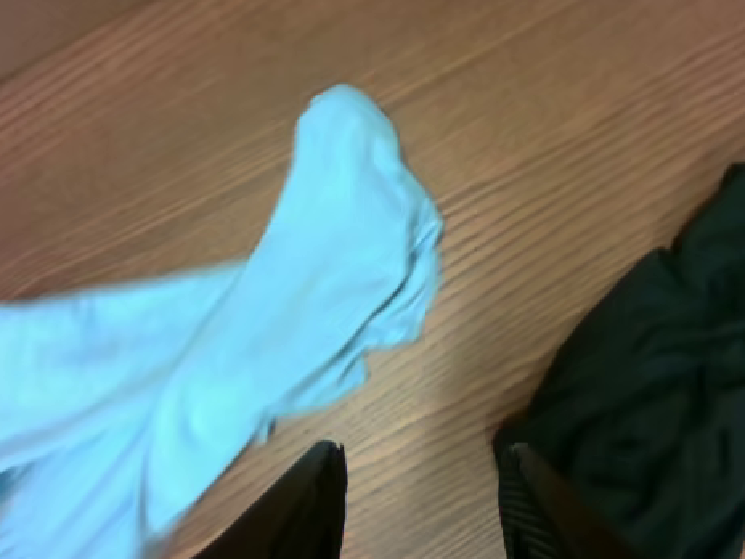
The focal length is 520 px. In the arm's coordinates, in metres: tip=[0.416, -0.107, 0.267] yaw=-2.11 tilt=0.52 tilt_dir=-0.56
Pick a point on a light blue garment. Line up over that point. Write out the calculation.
Light blue garment: at (113, 386)
Going straight down, the gripper lands at: (417, 364)
Gap right in the picture ≈ -0.217 m
Gap up in the picture ≈ -0.018 m
Picture right, in the arm's axes = (cos(yaw), sin(yaw)) = (cos(-2.11), sin(-2.11)) = (-0.513, -0.858)
Picture up, in the arm's axes = (-sin(yaw), cos(yaw)) = (0.858, -0.513)
Move = gap right × picture right + gap up × picture up = -0.217 × (-0.513, -0.858) + (-0.018) × (0.858, -0.513) = (0.096, 0.195) m
Goal = tip + move = (0.416, -0.107) + (0.096, 0.195) = (0.512, 0.088) m
Length of the move = √(0.096² + 0.195²) = 0.217 m
Lined up to begin with (within 0.02 m)? 0.217 ≥ 0.02, so no
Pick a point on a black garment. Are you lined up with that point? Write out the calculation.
Black garment: at (737, 322)
Going straight down, the gripper lands at: (417, 364)
Gap right in the picture ≈ 0.208 m
Gap up in the picture ≈ 0.031 m
Picture right, in the arm's axes = (cos(yaw), sin(yaw)) = (cos(-2.11), sin(-2.11)) = (-0.513, -0.858)
Picture up, in the arm's axes = (-sin(yaw), cos(yaw)) = (0.858, -0.513)
Move = gap right × picture right + gap up × picture up = 0.208 × (-0.513, -0.858) + 0.031 × (0.858, -0.513) = (-0.080, -0.194) m
Goal = tip + move = (0.416, -0.107) + (-0.080, -0.194) = (0.336, -0.301) m
Length of the move = √((-0.080)² + (-0.194)²) = 0.210 m
Lined up (within 0.02 m)? 0.210 ≥ 0.02, so no
